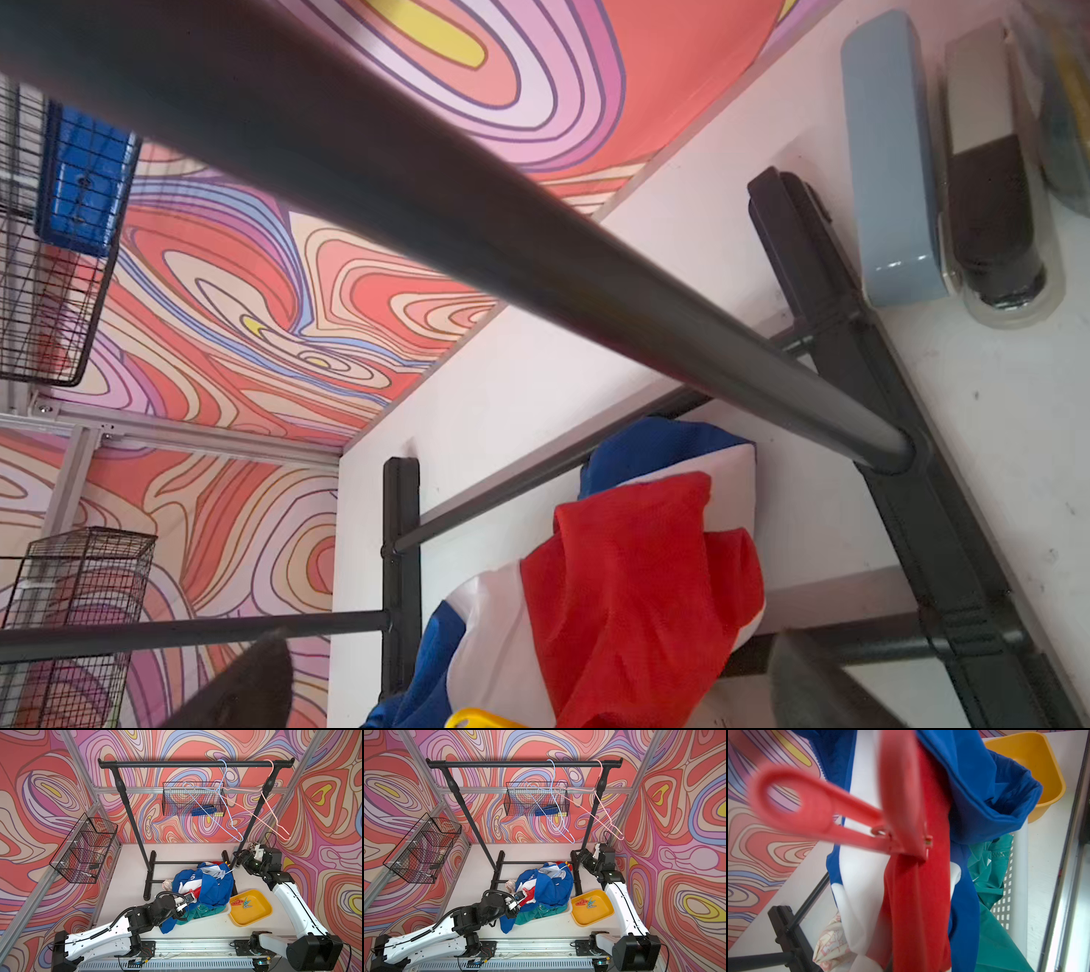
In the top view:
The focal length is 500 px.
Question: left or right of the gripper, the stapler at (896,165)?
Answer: Right

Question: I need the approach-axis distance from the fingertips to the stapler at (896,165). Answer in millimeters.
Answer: 226 mm

